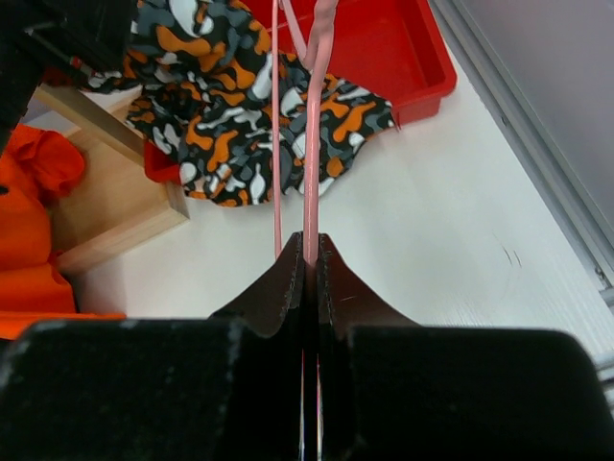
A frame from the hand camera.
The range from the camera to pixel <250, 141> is 48.9cm.
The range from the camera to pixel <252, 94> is 49.0cm.
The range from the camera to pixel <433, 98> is 51.5cm.
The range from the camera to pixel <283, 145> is 48.6cm.
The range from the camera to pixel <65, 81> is 30.8cm.
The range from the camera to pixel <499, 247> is 49.0cm.
